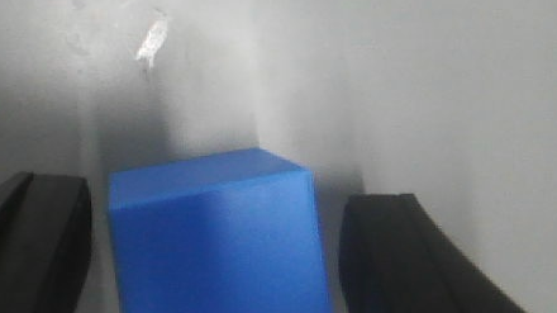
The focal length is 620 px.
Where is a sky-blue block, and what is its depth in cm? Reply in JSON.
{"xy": [224, 300], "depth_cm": 10.5}
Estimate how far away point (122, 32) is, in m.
0.14
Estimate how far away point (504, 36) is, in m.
0.15
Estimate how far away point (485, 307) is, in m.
0.08
